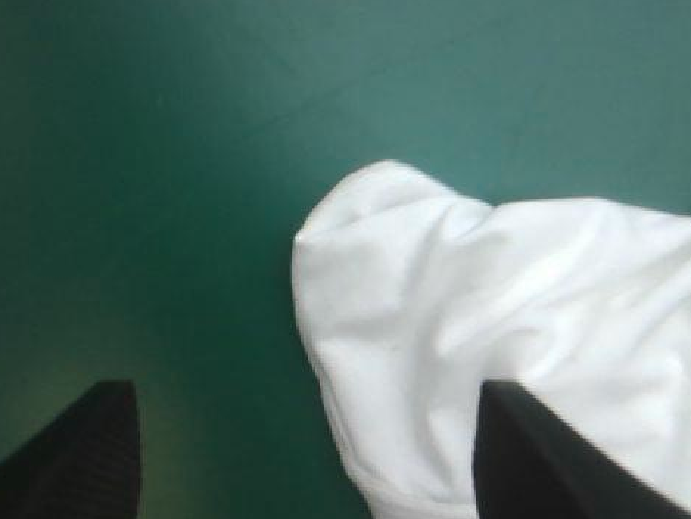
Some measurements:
Kindly provide the distance between the T-shirt near <534, 322> and point <321, 446>. No need to be exact. Answer in a sentence.
The 3D distance between the T-shirt near <534, 322> and point <321, 446> comes to 8 cm.

Kindly provide the distance between point <336, 131> and point <445, 463>. No need to be exact. Answer in a sentence.
The 3D distance between point <336, 131> and point <445, 463> comes to 12 cm.

Kindly provide the distance between point <488, 513> and point <43, 479>. No need to be exact. Answer in a sentence.
The 3D distance between point <488, 513> and point <43, 479> comes to 7 cm.

Kindly provide the distance between point <151, 168> and point <310, 137>. No need to be exact. Answer in a sentence.
The 3D distance between point <151, 168> and point <310, 137> comes to 6 cm.

